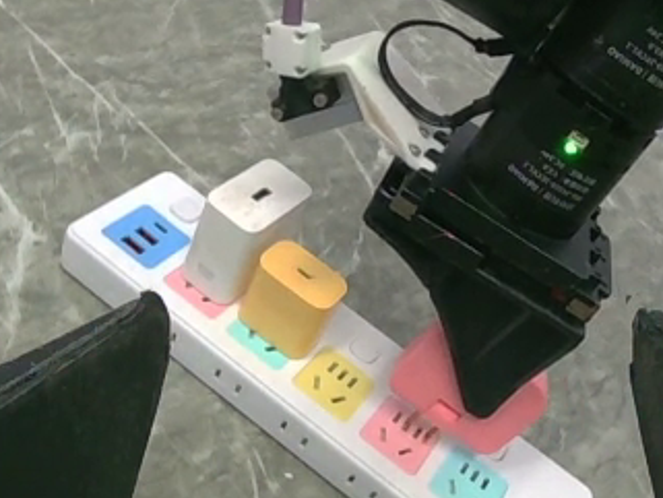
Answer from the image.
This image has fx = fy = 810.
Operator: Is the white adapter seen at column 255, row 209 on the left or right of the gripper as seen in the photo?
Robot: Left.
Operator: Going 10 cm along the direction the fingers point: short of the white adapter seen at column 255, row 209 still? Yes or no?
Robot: Yes.
